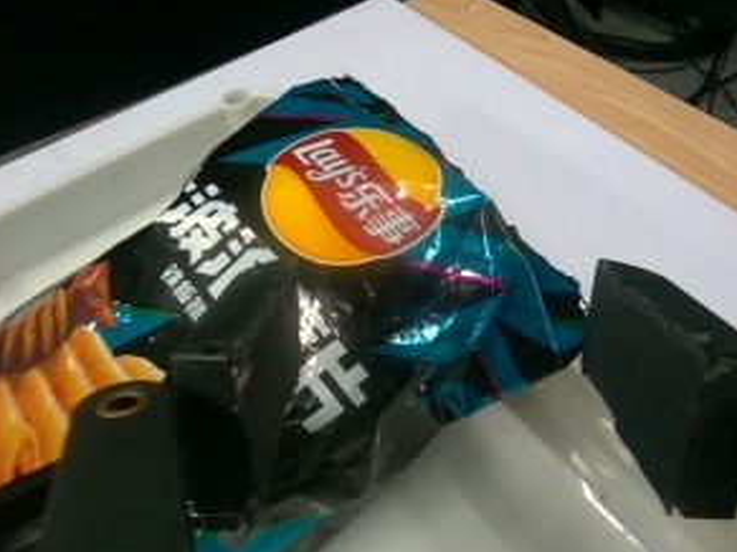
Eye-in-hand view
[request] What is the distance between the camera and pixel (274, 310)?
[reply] Roughly 0.086 m.
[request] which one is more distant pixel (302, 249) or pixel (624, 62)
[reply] Pixel (624, 62) sits farther back.
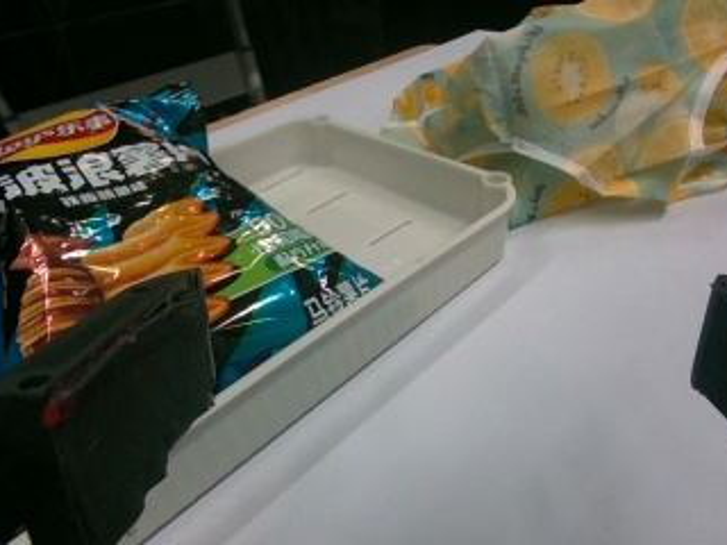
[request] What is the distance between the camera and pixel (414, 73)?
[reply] Roughly 0.575 m.
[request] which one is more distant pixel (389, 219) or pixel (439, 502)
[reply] Pixel (389, 219) sits farther back.
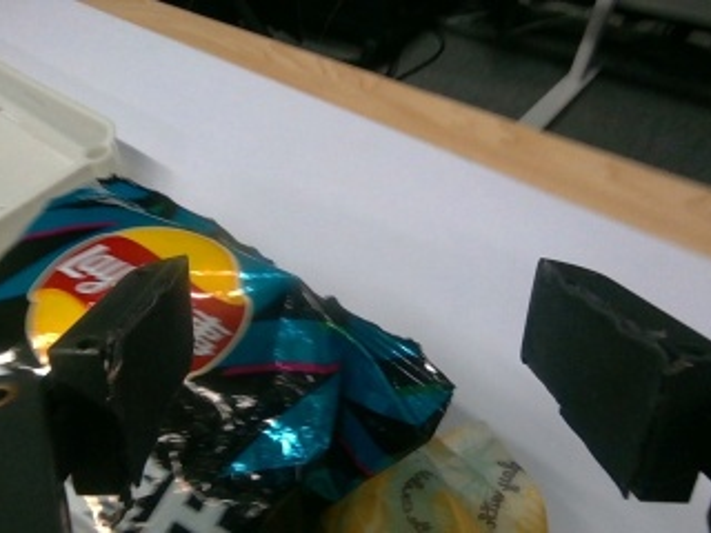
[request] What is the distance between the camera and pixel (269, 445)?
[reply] Roughly 0.127 m.
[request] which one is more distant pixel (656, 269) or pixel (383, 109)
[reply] Pixel (383, 109) sits farther back.
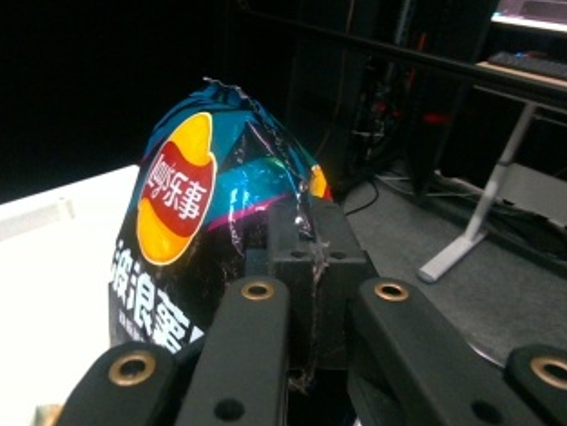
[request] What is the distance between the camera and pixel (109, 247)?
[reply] Roughly 0.532 m.
